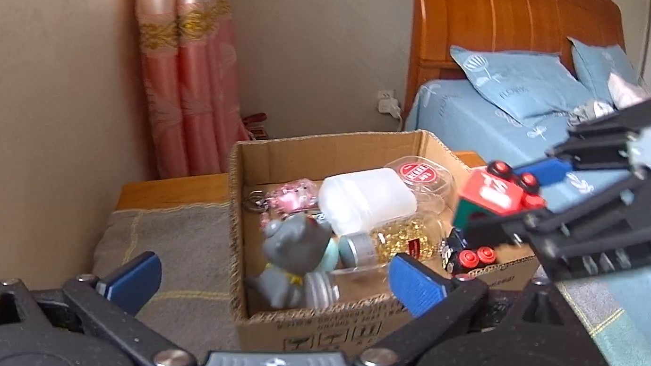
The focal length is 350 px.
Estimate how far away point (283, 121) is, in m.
1.419
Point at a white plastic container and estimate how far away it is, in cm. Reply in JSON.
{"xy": [367, 202], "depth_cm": 31.8}
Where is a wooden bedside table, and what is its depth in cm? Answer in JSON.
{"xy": [166, 190], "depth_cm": 45.2}
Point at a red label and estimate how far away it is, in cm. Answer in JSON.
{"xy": [421, 174], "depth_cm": 37.4}
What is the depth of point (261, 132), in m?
1.342
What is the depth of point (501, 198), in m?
0.165
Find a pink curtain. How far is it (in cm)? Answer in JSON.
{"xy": [185, 53], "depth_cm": 59.3}
